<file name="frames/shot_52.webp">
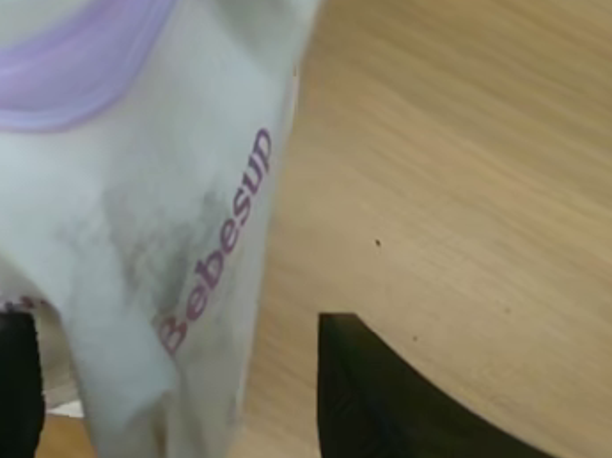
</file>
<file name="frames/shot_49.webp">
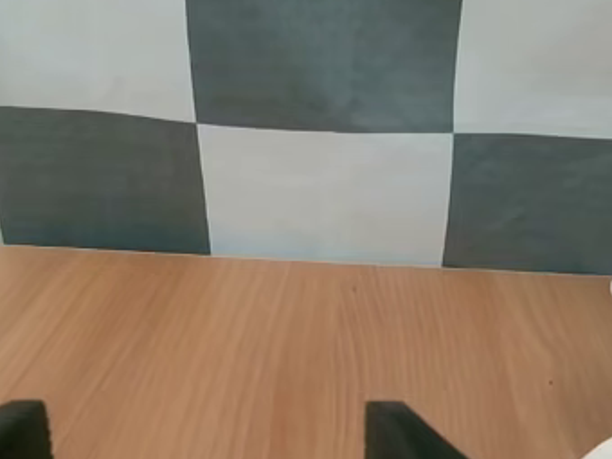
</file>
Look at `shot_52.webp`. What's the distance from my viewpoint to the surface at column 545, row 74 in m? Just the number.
0.266
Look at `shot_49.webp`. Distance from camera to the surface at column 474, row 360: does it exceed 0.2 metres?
Yes
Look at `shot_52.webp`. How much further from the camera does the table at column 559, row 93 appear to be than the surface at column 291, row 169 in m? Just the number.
0.043
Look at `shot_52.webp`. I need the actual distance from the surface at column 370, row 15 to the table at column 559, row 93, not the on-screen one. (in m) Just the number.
0.077
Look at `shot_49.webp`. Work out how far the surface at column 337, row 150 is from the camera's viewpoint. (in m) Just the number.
0.415
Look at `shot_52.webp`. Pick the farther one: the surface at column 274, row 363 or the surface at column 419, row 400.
surface at column 274, row 363
